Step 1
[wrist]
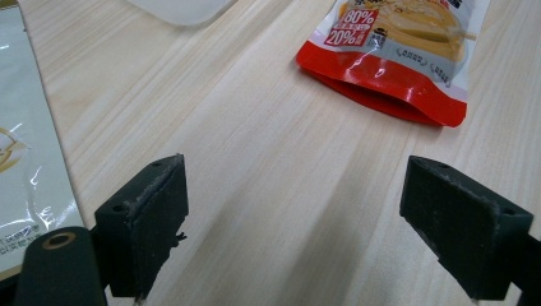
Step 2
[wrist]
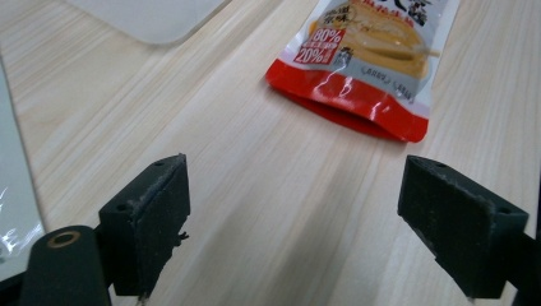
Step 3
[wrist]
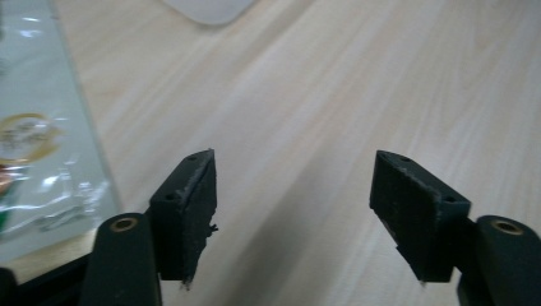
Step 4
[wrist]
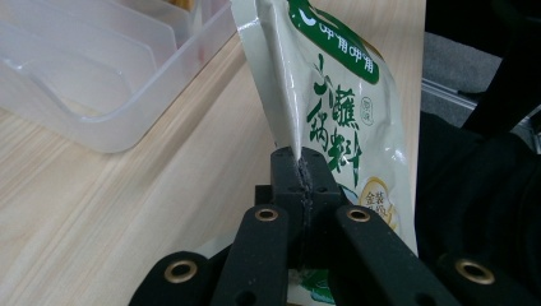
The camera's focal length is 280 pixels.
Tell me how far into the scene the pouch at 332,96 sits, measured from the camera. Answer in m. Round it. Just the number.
0.13
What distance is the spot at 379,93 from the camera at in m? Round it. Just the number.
0.17
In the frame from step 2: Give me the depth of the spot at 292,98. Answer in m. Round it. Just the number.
0.16
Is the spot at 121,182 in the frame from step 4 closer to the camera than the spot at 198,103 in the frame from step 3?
No.
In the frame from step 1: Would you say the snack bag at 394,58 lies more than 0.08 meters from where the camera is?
Yes.
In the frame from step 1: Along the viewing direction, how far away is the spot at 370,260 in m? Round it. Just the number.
0.12
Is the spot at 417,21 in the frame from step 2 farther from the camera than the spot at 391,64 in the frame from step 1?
Yes.
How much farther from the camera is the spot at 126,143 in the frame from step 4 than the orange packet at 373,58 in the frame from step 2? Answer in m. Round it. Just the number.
0.04
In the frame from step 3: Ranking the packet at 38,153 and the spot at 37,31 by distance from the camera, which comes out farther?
spot at 37,31
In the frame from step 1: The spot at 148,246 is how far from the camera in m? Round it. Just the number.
0.07
